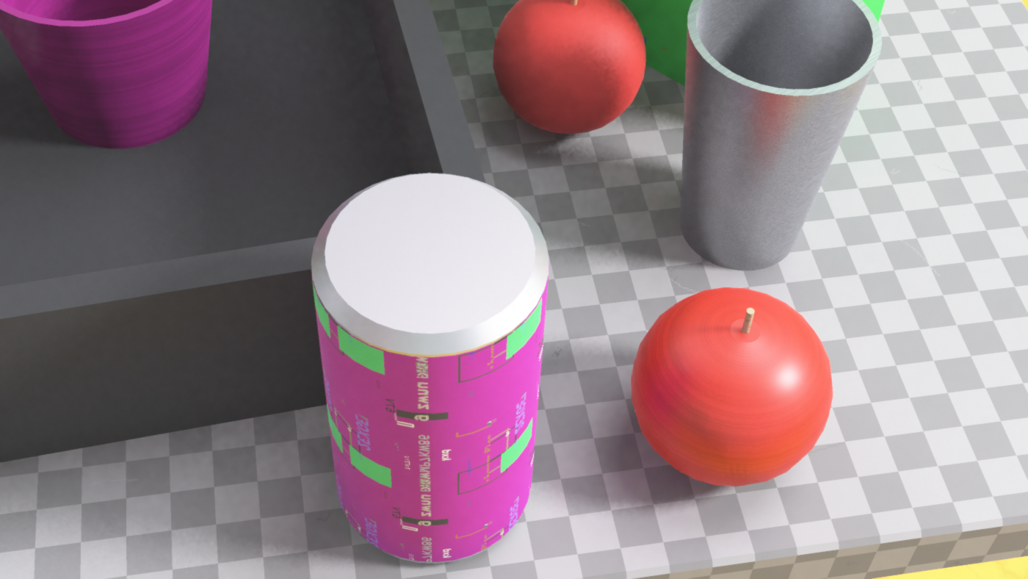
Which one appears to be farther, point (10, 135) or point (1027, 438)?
point (10, 135)

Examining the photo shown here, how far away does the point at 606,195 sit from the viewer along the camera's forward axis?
58.0 cm

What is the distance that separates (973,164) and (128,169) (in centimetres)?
34.5

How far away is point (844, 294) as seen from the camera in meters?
0.552

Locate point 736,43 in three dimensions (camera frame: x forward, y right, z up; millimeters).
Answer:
(532, 82, 91)

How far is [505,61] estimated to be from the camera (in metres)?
0.572

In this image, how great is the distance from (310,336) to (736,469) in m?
0.146

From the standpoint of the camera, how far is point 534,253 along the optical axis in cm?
39.9

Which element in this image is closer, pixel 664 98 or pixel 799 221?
pixel 799 221

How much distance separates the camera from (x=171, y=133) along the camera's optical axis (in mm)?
587

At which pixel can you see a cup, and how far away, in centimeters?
(764, 130), 48.8 centimeters

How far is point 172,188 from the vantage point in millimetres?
570

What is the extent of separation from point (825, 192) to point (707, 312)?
0.142m

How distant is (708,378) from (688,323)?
0.070 ft

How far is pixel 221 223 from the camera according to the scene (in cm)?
56.0

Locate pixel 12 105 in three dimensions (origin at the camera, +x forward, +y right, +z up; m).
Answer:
(0.596, -0.207, 0.076)

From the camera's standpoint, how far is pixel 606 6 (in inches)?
22.36
